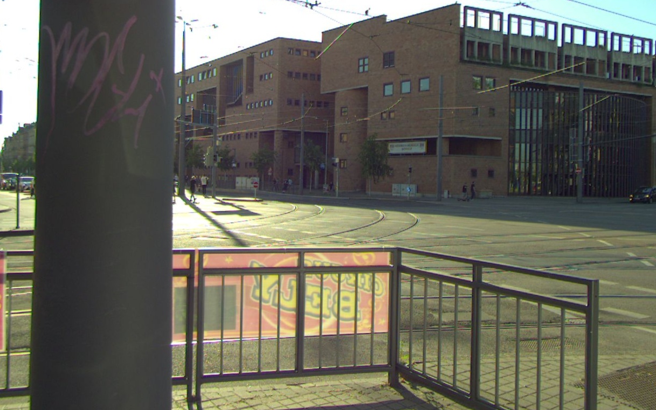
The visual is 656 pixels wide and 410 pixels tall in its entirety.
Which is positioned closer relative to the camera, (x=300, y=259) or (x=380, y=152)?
(x=300, y=259)

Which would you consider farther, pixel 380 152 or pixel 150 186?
pixel 380 152

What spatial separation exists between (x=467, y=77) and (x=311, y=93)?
25.7 m

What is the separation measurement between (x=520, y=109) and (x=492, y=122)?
14.4ft

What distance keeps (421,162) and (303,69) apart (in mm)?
25653

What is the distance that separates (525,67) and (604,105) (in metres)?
10.2

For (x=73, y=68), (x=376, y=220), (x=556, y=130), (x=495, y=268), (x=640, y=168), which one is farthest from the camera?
(x=640, y=168)

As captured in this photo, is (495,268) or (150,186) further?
(495,268)

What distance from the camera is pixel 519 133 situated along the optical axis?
62.8 m

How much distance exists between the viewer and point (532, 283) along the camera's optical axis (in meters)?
8.45

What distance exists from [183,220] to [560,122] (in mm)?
56517

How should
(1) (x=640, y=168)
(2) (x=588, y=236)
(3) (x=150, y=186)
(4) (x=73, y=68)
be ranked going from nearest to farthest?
(4) (x=73, y=68) → (3) (x=150, y=186) → (2) (x=588, y=236) → (1) (x=640, y=168)

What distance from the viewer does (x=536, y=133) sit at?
62.9m

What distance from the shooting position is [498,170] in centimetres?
6205

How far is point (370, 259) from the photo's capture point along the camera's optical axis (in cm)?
1004

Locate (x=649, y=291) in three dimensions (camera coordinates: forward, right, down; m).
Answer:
(8.15, 4.51, 1.16)

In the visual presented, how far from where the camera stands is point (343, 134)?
69.6 m

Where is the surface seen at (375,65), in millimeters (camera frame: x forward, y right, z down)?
(65460, 5754, -16540)

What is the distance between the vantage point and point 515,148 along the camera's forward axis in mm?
63055

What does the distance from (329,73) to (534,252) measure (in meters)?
62.1

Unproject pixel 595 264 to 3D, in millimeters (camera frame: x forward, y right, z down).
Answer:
(10551, 4911, 1045)

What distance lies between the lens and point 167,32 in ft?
6.47

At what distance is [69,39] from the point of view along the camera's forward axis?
63.9 inches
